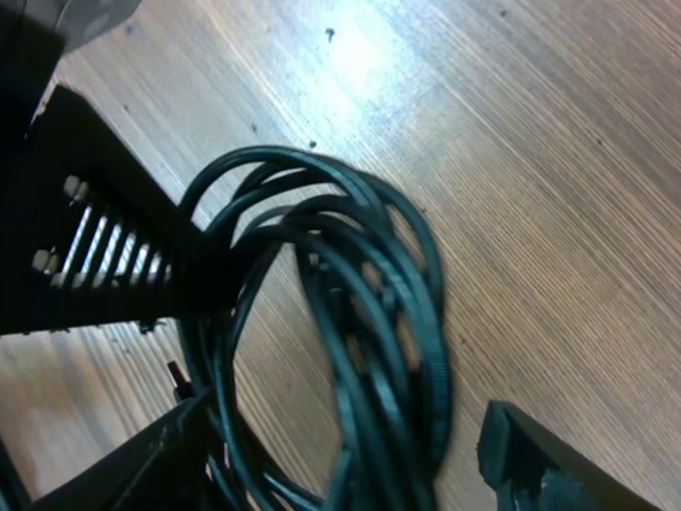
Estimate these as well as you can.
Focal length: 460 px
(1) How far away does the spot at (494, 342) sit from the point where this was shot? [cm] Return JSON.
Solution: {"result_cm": 27.9}
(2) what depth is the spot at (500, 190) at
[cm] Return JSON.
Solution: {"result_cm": 28.2}
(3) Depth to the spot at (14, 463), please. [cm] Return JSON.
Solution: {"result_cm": 38.5}
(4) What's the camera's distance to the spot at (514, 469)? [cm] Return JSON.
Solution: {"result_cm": 8.0}
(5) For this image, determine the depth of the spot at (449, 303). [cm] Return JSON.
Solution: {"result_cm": 28.8}
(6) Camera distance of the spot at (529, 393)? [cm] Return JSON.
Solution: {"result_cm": 27.1}
